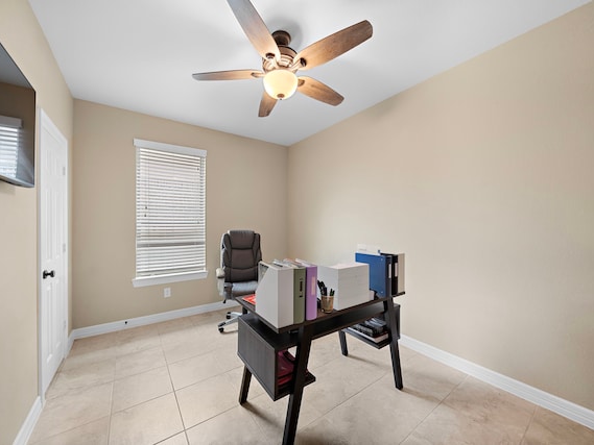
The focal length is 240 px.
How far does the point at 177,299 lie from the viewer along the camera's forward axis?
301cm

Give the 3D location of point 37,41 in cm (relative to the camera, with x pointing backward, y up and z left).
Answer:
(-144, 120, 172)

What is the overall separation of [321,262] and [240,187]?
5.46ft

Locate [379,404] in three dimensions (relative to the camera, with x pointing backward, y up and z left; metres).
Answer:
(-1.69, -1.28, -0.56)

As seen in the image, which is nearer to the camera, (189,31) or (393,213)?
(189,31)

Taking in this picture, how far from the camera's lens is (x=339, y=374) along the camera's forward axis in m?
2.00

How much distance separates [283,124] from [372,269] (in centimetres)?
233

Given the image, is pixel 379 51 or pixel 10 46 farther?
pixel 379 51

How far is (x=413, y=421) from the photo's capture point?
5.13 feet

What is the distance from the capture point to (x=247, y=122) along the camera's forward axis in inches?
122

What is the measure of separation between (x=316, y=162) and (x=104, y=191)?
8.98 feet

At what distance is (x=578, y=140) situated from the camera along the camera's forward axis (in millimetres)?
1629

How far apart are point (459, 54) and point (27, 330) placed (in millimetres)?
3625

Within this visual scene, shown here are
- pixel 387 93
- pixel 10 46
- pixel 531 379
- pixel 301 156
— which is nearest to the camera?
pixel 10 46

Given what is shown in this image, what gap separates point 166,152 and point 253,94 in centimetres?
138

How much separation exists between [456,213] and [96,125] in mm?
3788

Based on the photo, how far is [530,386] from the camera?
1792 mm

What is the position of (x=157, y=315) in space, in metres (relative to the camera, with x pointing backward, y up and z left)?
(-2.84, -1.16, 1.77)

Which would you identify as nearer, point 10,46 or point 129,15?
point 10,46

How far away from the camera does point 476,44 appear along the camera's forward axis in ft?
6.20

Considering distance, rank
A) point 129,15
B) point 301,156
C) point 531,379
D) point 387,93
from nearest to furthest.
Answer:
point 129,15 → point 531,379 → point 387,93 → point 301,156

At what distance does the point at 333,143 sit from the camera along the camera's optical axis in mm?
3283

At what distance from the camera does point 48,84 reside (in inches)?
64.4
